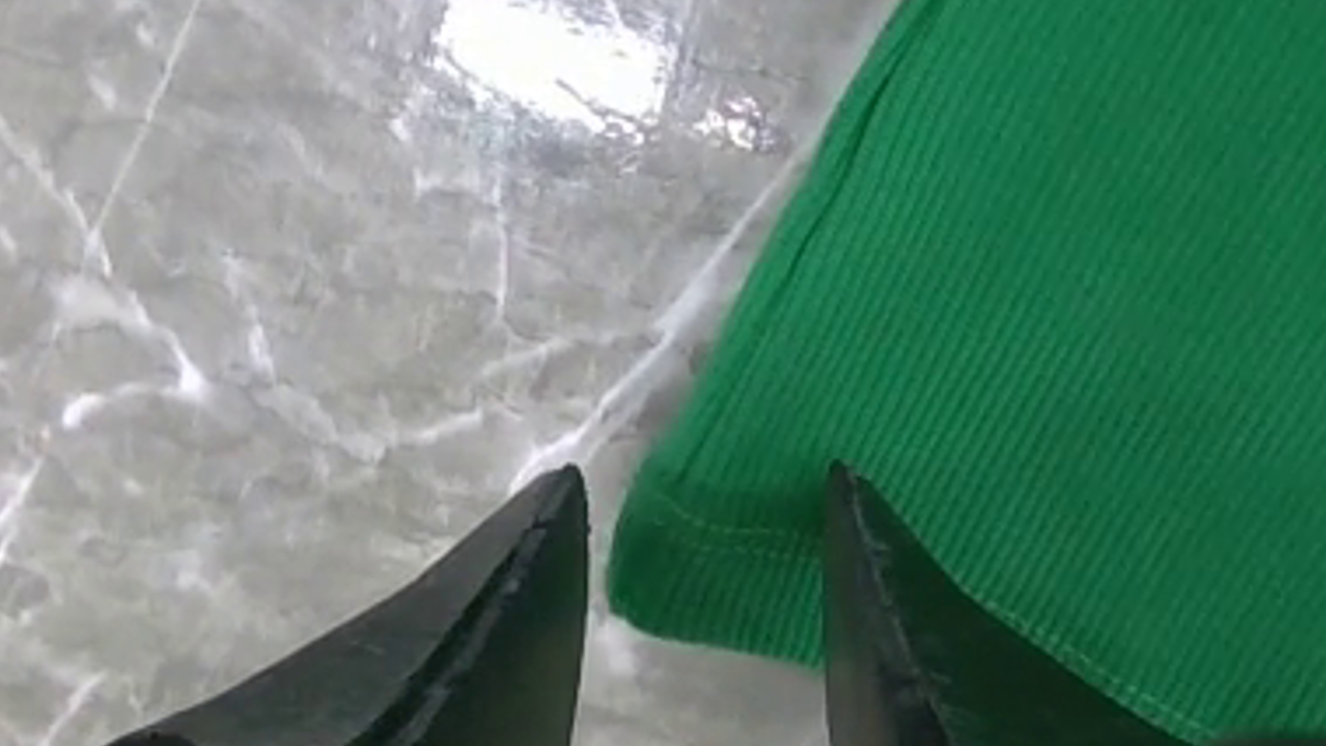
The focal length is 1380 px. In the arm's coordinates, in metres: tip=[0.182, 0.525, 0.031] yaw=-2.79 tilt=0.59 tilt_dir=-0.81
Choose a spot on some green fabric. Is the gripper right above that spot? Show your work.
Green fabric: at (1299, 257)
Where the gripper would land: (719, 480)
Error right in the picture: about 0.058 m
Error up in the picture: about 0.029 m
Picture right, in the arm's axes = (cos(yaw), sin(yaw)) = (cos(-2.79), sin(-2.79)) = (-0.939, -0.344)
Picture up, in the arm's axes = (-sin(yaw), cos(yaw)) = (0.344, -0.939)
Move = error right * picture right + error up * picture up = 0.058 * (-0.939, -0.344) + 0.029 * (0.344, -0.939) = (-0.044, -0.047) m
Target = tip + move = (0.182, 0.525) + (-0.044, -0.047) = (0.138, 0.478) m
Length of the move = sqrt((-0.044)^2 + (-0.047)^2) = 0.064 m
Lined up (within 0.02 m)? 0.064 >= 0.02, so no
